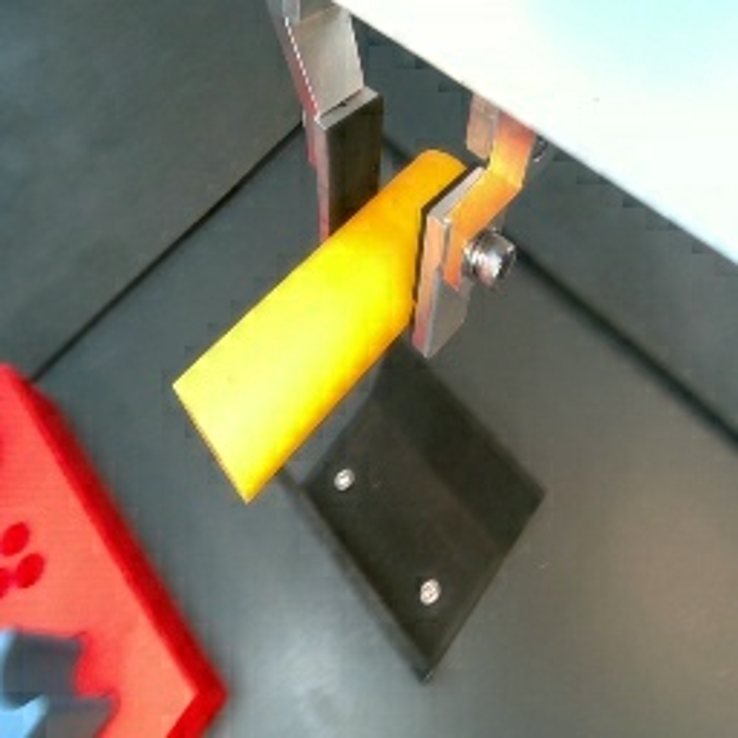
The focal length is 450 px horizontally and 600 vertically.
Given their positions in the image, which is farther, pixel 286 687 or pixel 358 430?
pixel 358 430

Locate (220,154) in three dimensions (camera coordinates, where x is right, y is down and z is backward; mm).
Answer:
(-125, -146, -402)

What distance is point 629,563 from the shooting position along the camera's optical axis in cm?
27.3

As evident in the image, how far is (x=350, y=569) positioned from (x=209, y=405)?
14.2cm

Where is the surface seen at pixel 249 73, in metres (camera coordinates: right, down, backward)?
(-0.100, -0.201, -0.403)

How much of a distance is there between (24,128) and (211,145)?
13.7 cm

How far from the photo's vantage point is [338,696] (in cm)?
26.5

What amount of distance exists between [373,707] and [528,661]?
0.305 feet

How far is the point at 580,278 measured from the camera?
1.082 ft

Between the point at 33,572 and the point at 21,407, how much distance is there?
85 mm

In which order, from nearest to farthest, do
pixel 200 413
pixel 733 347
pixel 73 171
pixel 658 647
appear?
pixel 200 413 → pixel 658 647 → pixel 733 347 → pixel 73 171

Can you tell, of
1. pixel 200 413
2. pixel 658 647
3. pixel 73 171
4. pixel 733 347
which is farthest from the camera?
pixel 73 171

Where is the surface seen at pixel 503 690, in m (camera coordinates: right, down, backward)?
(0.082, 0.137, -0.257)

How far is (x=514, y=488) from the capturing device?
10.50 inches

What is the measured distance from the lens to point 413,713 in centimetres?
25.8

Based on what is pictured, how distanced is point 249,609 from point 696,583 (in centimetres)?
27.2

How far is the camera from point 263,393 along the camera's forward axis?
12.0 cm

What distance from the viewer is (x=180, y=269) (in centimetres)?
39.3

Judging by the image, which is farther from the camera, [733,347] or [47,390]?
[47,390]

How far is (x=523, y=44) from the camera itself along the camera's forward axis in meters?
0.070

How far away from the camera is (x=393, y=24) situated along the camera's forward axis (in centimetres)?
8.1

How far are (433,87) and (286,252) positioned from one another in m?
0.162

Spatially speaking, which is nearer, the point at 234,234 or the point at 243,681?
the point at 243,681
